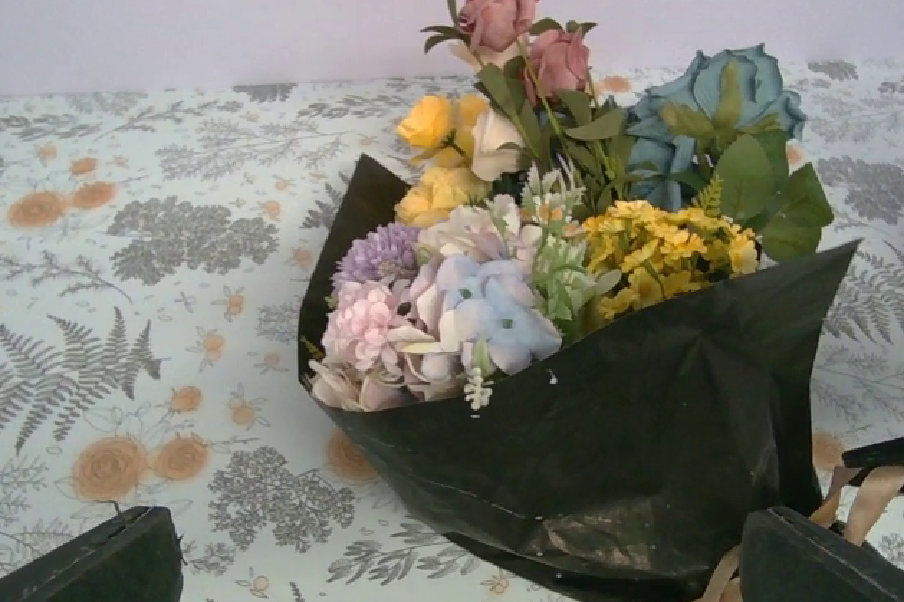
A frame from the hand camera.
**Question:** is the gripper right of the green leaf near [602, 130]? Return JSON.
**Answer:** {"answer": false}

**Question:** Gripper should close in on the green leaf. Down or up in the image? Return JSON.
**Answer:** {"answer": "up"}

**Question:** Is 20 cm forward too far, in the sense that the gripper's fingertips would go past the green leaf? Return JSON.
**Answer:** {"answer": false}

